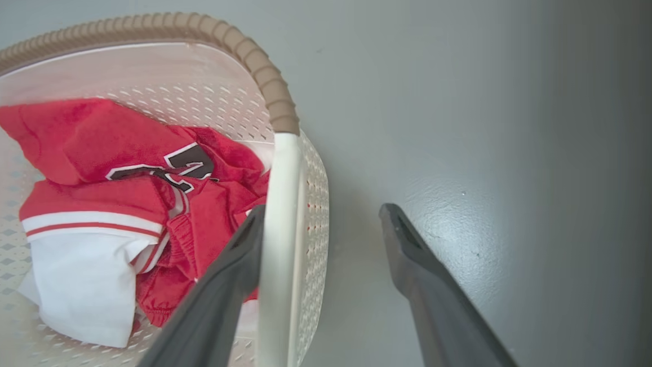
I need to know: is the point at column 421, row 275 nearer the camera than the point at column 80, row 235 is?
Yes
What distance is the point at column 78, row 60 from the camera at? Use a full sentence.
The range from the camera to the point at column 78, row 60 is 141 mm.
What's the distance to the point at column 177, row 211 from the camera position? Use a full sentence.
From where the picture was taken, the point at column 177, row 211 is about 210 mm away.
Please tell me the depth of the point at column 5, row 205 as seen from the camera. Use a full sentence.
The point at column 5, row 205 lies at roughly 198 mm from the camera.
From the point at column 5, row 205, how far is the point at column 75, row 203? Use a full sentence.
The estimated distance from the point at column 75, row 203 to the point at column 5, row 205 is 77 mm.
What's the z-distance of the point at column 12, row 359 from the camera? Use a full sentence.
From the lens, the point at column 12, row 359 is about 178 mm away.
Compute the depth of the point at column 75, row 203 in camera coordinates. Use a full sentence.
Seen from the camera, the point at column 75, row 203 lies at a depth of 187 mm.
